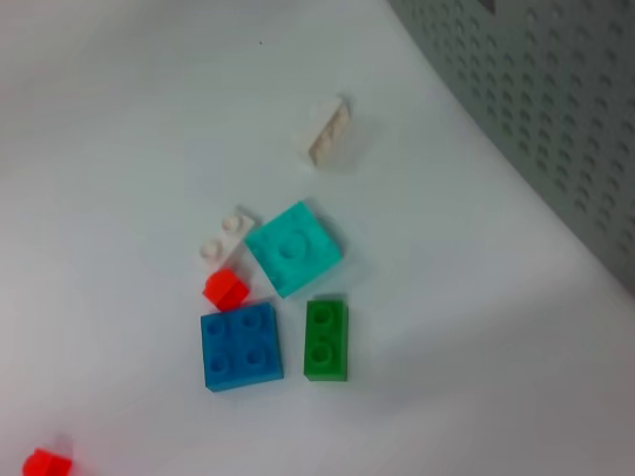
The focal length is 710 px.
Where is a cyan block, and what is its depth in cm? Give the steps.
Pixel: (294, 247)
Endpoints: (263, 270), (325, 228)
Apparent size = √((325 − 263)² + (270 − 228)²) = 75 px
True size ≈ 3.3 cm
Distance from the camera = focal length × true size / apparent size = 710 × 3.3 / 75 = 31.2 cm
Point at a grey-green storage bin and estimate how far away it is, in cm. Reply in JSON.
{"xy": [541, 89], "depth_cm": 22.6}
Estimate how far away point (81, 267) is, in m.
0.349
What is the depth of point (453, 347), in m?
0.278
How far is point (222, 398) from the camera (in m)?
0.297
